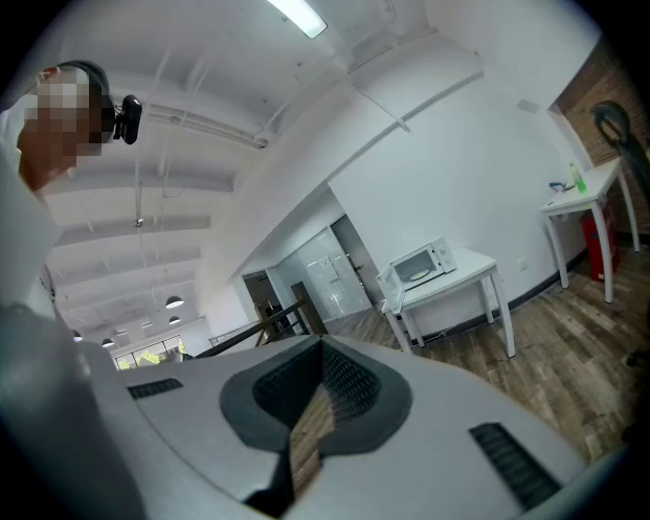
**Question:** what is distance of the microwave located at x=423, y=265 to the camera
Give it in meters.
**Answer:** 1.11

**Question:** Compute the norm of the vector from the microwave located at x=423, y=265 to pixel x=265, y=232. Give it in meters.
**Answer:** 2.26

**Question:** Please tell me the depth of pixel x=319, y=126 as seen from the camera. Give it in meters.
**Answer:** 1.64

**Question:** Depth estimate for pixel x=265, y=232, please. Give it in meters.
**Answer:** 2.48

**Question:** Pixel x=310, y=199 is it farther from camera than pixel x=232, y=326?
**Answer:** Nope.

